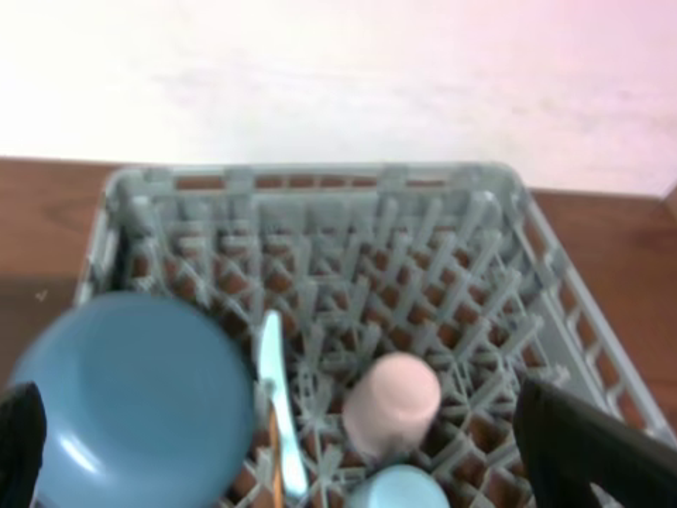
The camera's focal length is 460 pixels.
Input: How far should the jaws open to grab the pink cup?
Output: 6.5 centimetres.
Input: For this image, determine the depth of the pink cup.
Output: 35.7 centimetres.
